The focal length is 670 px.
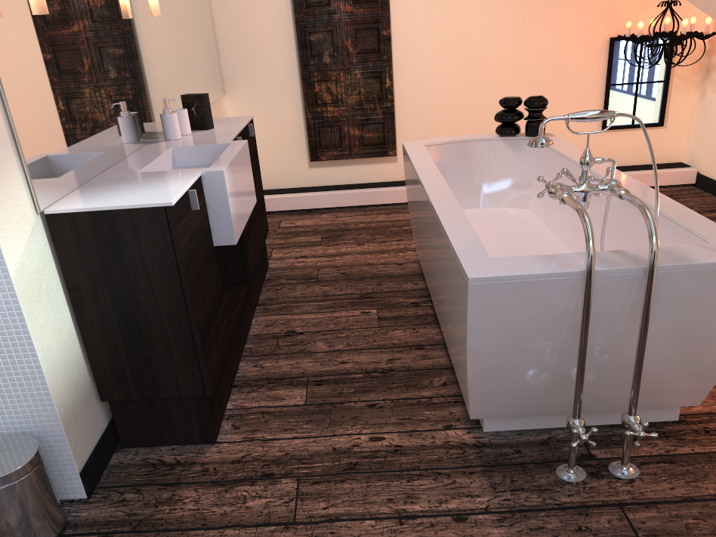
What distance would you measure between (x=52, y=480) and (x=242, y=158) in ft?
4.50

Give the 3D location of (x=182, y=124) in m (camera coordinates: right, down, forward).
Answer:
(-0.79, -0.65, 3.05)

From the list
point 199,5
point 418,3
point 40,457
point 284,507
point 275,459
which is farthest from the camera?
point 418,3

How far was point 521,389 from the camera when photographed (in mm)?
2017

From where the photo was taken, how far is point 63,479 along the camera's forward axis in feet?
6.52

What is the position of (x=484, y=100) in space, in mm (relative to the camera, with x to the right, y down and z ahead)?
(921, -1219, 4949)

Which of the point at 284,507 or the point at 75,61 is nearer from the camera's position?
the point at 284,507

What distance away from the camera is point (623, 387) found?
2029mm

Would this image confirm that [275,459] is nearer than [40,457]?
No

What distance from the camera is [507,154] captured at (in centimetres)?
366

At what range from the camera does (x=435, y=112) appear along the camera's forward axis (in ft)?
16.3

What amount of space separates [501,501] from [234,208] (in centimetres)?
132

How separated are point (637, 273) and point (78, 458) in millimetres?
1681

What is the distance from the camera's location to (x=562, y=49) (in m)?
4.83

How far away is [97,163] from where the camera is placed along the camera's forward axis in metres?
2.31

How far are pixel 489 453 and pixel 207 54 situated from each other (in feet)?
10.9

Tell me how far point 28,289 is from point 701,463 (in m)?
2.00

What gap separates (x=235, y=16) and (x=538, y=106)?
2331 millimetres

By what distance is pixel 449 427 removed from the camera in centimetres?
226

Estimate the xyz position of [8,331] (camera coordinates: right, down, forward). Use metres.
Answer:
(-0.93, 0.17, 1.76)

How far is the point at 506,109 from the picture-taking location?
360 cm

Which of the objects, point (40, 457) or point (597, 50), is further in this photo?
point (597, 50)

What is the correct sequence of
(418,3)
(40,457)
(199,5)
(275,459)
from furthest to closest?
(418,3) → (199,5) → (275,459) → (40,457)
